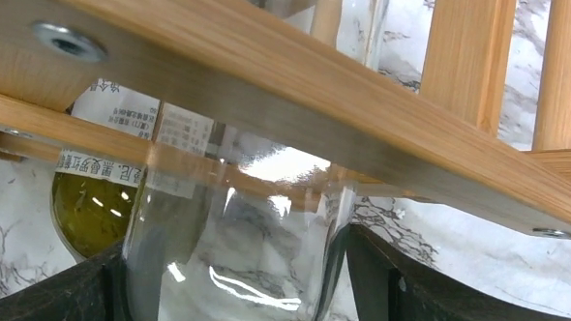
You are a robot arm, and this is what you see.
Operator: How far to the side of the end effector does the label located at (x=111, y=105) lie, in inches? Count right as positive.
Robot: -1.8
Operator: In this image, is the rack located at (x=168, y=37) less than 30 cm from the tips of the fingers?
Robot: yes
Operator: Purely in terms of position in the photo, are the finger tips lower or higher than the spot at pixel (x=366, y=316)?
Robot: higher
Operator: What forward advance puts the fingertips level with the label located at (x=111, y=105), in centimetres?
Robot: 2.5
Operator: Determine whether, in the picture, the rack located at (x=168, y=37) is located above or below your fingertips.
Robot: above
